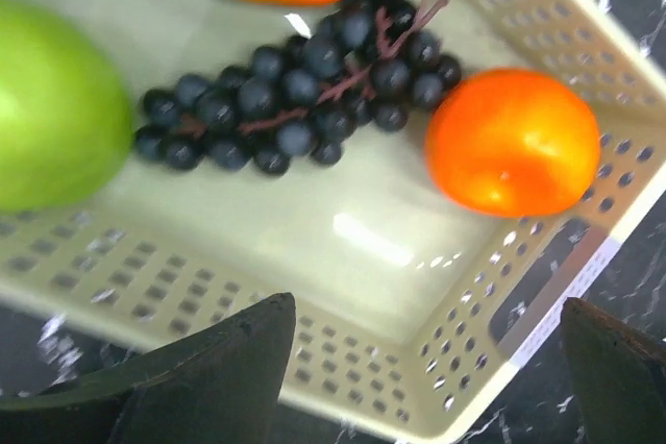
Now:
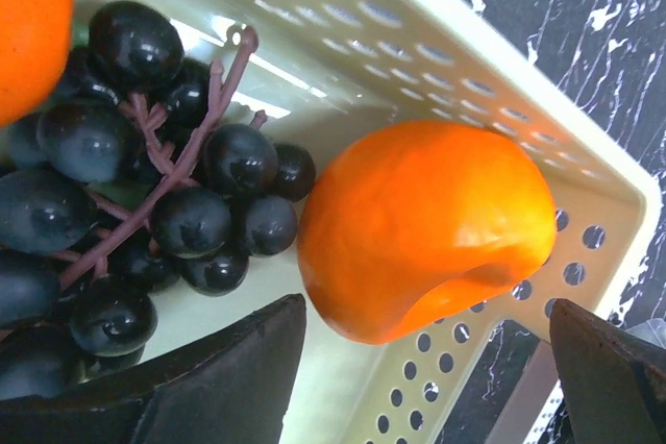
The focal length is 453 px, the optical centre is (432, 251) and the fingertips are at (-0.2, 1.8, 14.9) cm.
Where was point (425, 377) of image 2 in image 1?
[506, 259]
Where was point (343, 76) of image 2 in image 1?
[509, 46]
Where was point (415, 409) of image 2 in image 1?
[492, 280]
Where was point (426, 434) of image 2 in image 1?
[496, 295]
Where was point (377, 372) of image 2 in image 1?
[481, 249]
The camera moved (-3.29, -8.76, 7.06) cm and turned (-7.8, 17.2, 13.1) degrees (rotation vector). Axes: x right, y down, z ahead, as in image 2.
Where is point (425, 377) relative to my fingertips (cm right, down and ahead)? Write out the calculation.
Match in image 1: (506, 259)
Lens distortion: small
With the camera's turn undone = (506, 259) rotated by (7.8, -17.2, -13.1) degrees = (363, 196)
Parallax in y = 196 - 377 = -181 px
Pixels from centre = 196 - 251 = -55 px
Depth = (focal length * move down - pixels from centre * move ahead) / parallax = (453 * (-8.76) - (-55) * 7.06) / (-181) = (-3968.28 - (-388.3)) / (-181) = -3579.98 / (-181) = 19.8 cm
Right of the camera = (x - centre x) * depth / focal length = (425 - 432) * 19.8 / 453 = -0.3 cm
Down from the camera = (y - centre y) * depth / focal length = (377 - 251) * 19.8 / 453 = 5.5 cm
From the fingertips = (right, down, depth) - fingertips = (-0.3, 5.5, 19.8) - (-0.2, 1.8, 14.9) = (-0.1, 3.7, 4.9) cm
Is that point where the fingertips would close? no
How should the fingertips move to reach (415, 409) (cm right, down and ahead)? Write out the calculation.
Match in image 1: (492, 280)
Lens distortion: small
With the camera's turn undone = (492, 280) rotated by (7.8, -17.2, -13.1) degrees = (354, 220)
Parallax in y = 220 - 409 = -189 px
Pixels from centre = 220 - 251 = -31 px
Depth = (focal length * move down - pixels from centre * move ahead) / parallax = (453 * (-8.76) - (-31) * 7.06) / (-189) = (-3968.28 - (-218.86)) / (-189) = -3749.42 / (-189) = 19.8 cm
Right of the camera = (x - centre x) * depth / focal length = (415 - 432) * 19.8 / 453 = -0.7 cm
Down from the camera = (y - centre y) * depth / focal length = (409 - 251) * 19.8 / 453 = 6.9 cm
From the fingertips = (right, down, depth) - fingertips = (-0.7, 6.9, 19.8) - (-0.2, 1.8, 14.9) = (-0.5, 5.1, 4.9) cm
Is that point where the fingertips would close? no
